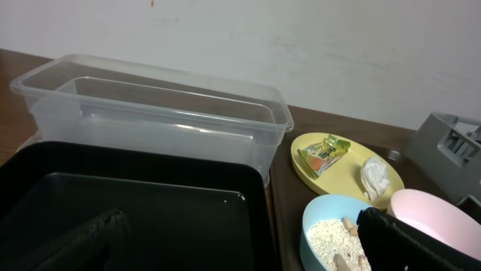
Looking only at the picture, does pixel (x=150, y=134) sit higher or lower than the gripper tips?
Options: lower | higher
higher
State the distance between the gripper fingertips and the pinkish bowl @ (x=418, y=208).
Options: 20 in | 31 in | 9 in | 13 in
13 in
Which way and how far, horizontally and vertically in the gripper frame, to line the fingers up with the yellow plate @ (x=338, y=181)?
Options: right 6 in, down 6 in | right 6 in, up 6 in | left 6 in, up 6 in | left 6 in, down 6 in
right 6 in, down 6 in
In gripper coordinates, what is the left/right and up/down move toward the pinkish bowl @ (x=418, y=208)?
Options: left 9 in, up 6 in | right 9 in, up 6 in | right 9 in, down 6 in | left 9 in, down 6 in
right 9 in, down 6 in
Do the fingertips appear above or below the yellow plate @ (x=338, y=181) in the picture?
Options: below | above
below
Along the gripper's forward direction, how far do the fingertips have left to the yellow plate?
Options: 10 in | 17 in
10 in
